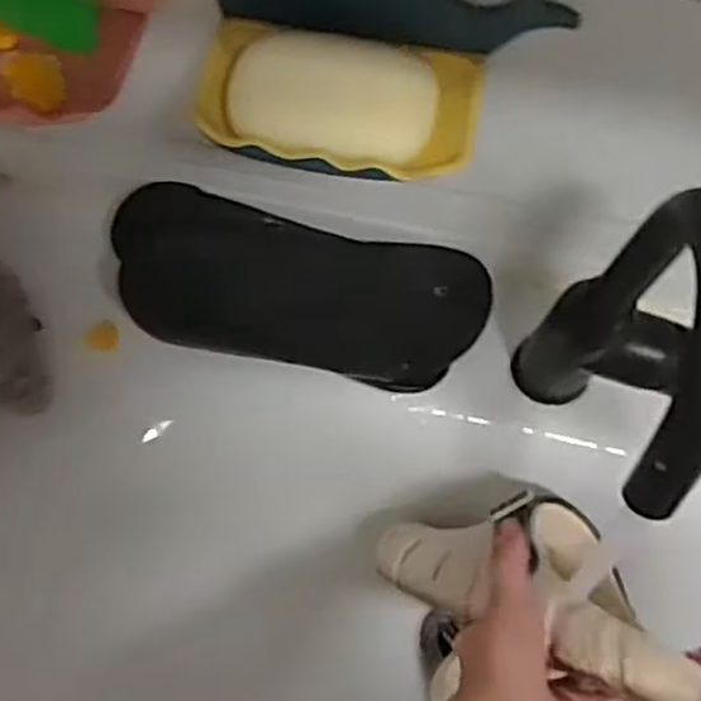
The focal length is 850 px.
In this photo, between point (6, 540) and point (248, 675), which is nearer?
point (6, 540)

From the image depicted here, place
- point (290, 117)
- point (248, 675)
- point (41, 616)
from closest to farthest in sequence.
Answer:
point (290, 117) → point (41, 616) → point (248, 675)

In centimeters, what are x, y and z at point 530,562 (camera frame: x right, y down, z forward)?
(9.5, 11.5, 46.6)

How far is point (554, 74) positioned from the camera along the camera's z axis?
51.4cm

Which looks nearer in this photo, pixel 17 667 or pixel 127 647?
pixel 17 667

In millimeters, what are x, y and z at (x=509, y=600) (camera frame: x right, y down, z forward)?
(78, 125, 429)

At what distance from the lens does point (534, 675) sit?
1.318 feet

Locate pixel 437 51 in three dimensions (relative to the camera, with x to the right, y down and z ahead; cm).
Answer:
(3.8, -13.7, 40.6)

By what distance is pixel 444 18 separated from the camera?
1.310 feet

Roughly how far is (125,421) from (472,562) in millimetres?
266

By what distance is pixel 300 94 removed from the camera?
0.40 metres

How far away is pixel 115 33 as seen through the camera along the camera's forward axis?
41.9cm

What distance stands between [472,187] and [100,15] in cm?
24.6

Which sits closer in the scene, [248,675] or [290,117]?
[290,117]

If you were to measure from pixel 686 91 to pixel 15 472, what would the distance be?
18.42 inches

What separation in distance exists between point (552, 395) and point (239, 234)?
222 mm

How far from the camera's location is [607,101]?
0.51 meters

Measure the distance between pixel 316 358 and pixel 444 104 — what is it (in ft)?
0.66

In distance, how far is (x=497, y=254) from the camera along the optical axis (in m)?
0.56

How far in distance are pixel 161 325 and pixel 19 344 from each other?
0.11 metres

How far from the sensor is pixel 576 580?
440 mm

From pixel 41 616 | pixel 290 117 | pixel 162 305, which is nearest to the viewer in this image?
pixel 290 117

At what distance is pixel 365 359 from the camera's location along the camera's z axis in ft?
1.82
